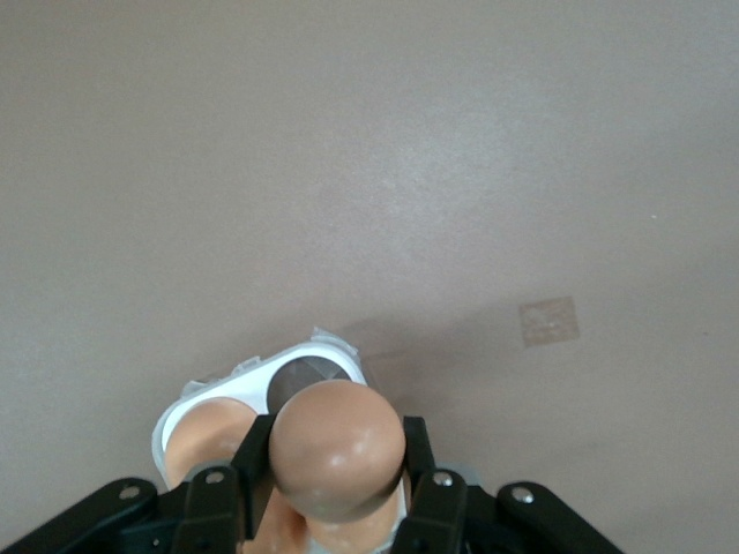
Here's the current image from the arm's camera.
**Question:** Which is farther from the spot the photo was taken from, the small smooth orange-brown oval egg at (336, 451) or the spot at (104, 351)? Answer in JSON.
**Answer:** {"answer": "spot at (104, 351)"}

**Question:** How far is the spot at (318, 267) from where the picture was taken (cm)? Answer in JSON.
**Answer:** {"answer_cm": 23.8}

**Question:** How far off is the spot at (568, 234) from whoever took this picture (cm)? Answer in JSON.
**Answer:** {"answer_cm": 23.6}

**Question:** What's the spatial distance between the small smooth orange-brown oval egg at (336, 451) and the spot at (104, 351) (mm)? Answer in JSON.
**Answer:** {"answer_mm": 173}

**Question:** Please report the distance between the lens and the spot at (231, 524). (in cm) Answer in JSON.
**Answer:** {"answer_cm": 9.4}

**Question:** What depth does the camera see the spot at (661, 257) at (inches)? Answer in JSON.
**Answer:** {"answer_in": 9.2}

